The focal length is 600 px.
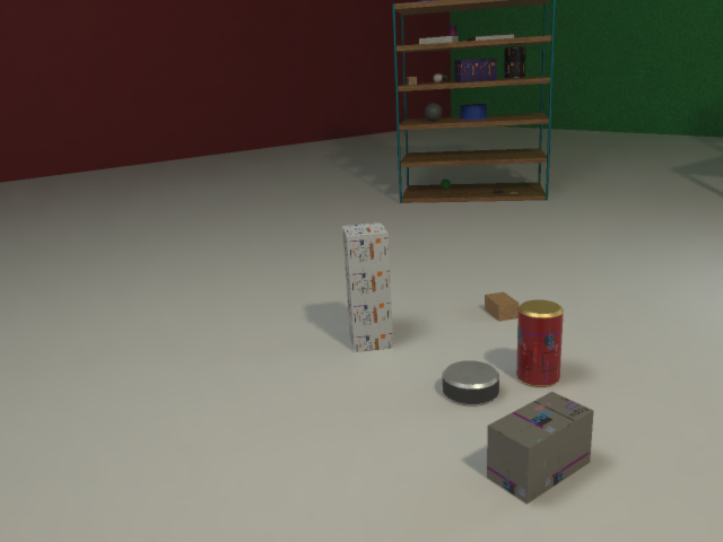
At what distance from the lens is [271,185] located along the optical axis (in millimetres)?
2790

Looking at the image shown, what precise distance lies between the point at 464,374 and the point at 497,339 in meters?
0.213

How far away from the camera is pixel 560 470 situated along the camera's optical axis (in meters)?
0.712

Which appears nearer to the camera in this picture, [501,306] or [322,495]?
[322,495]

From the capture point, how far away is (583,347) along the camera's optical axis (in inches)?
41.36

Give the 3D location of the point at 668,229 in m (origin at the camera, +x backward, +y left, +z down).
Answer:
(-1.717, -0.871, -0.117)

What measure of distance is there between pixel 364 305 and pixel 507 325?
295 mm

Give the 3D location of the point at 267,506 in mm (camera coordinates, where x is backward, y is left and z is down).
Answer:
(-708, 110, 276)

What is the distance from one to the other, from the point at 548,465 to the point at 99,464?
57.5 cm

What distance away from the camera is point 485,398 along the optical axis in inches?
34.82

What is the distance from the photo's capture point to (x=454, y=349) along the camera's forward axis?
1071 millimetres

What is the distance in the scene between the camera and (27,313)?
1.370 meters

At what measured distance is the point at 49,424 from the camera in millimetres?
910

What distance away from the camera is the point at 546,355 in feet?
2.978

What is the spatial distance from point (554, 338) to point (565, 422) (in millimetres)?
218

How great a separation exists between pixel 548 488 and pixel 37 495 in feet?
2.044

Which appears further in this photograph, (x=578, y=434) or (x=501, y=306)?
(x=501, y=306)

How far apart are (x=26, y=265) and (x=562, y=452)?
1604mm

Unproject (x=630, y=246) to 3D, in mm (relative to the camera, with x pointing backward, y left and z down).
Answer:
(-1585, -706, -64)

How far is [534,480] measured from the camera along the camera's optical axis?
0.684 metres
